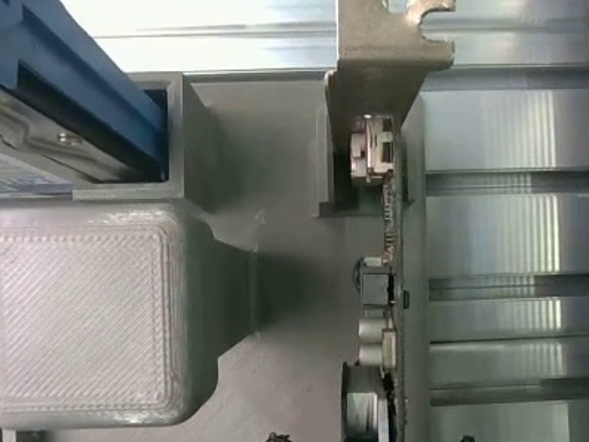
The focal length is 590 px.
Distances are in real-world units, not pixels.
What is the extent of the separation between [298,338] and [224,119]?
0.085 m

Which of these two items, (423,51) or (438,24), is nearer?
(423,51)

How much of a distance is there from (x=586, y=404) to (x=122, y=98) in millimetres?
191

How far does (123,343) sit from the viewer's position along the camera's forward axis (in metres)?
0.074

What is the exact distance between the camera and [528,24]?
22.3 cm

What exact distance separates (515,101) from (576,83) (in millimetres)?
25

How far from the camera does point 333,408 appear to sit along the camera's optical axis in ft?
0.687

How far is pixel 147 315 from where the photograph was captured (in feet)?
0.245

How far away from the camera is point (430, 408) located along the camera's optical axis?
21.2 centimetres

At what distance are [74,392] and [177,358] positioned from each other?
13 millimetres

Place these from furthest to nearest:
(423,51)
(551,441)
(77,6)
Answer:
(77,6)
(551,441)
(423,51)

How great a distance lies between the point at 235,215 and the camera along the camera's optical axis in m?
0.218

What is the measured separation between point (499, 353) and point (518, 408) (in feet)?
0.073

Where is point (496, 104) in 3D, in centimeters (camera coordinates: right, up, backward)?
(7.7, 4.4, -22.1)

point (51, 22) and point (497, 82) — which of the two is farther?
point (497, 82)

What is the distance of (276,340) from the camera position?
0.213 meters

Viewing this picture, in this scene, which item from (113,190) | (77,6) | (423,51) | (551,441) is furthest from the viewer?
(77,6)

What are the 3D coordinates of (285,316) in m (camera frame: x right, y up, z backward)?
(-0.003, -0.035, -0.213)

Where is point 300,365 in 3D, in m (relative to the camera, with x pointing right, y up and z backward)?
(0.002, -0.053, -0.212)

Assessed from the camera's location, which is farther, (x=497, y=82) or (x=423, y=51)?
(x=497, y=82)

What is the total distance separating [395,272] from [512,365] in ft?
0.331

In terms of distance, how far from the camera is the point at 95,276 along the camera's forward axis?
7.6cm

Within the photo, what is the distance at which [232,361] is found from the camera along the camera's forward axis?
0.699ft
